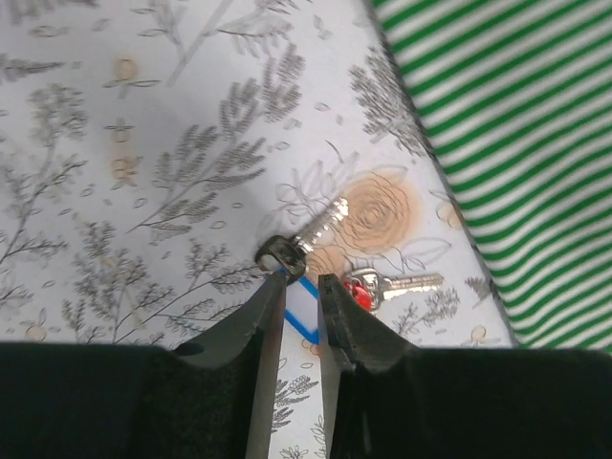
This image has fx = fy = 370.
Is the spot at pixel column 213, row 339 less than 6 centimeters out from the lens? nope
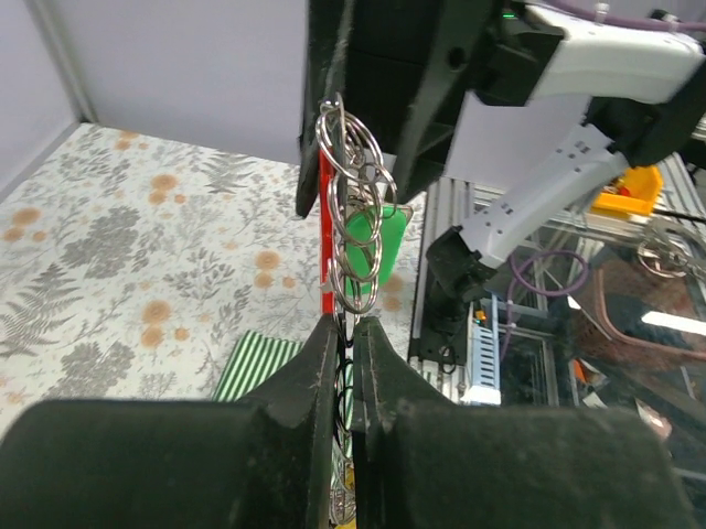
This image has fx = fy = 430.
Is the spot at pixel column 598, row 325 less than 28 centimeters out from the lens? nope
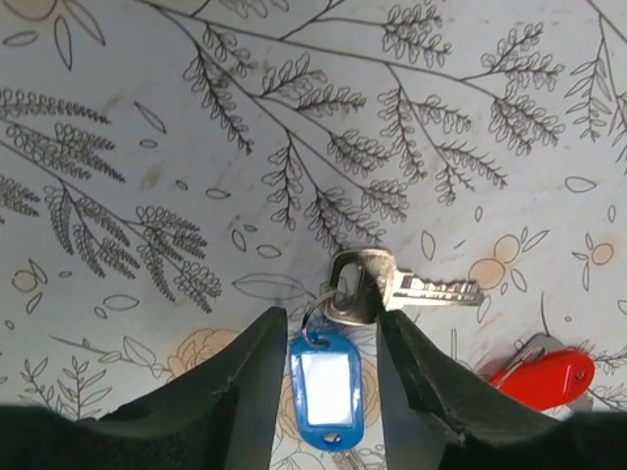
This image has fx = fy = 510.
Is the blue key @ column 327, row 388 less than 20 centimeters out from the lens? yep
